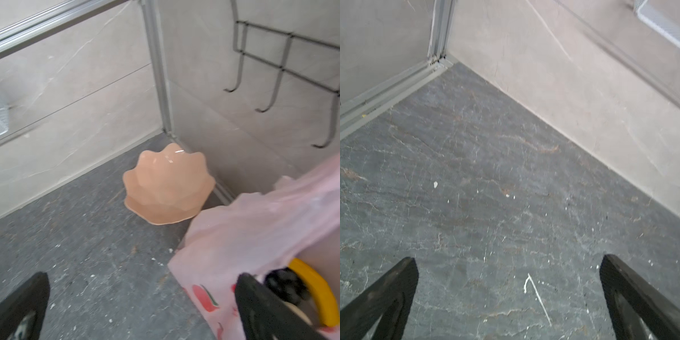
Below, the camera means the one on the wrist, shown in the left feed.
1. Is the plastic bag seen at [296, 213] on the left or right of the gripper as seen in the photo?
right
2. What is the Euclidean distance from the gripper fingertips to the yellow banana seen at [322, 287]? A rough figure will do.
41 cm
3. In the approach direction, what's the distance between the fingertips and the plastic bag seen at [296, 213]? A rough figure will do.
4 cm
